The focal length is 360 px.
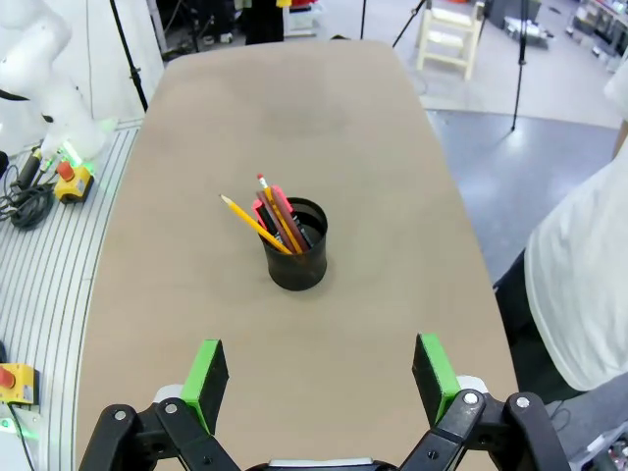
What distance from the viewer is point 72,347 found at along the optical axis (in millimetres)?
563

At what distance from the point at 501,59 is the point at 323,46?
9.372ft

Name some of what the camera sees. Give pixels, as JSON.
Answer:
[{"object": "wooden stool", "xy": [451, 33]}]

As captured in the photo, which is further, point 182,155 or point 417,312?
point 182,155

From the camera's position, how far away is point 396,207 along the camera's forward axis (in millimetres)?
550

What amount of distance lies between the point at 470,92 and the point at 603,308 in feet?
8.00

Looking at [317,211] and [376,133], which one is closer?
[317,211]

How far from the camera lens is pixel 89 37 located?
136.7 centimetres

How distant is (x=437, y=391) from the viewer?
0.10 m

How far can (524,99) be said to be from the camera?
2360mm

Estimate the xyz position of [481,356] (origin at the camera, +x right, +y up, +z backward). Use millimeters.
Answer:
(220, -148, -419)

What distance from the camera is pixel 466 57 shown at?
2441 millimetres

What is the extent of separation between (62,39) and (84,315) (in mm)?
642

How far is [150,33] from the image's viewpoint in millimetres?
1731

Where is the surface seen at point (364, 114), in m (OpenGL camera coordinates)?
(0.100, 0.260, -0.677)

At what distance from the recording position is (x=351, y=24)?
2860 mm

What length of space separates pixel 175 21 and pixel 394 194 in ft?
11.65

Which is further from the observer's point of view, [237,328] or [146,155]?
[146,155]
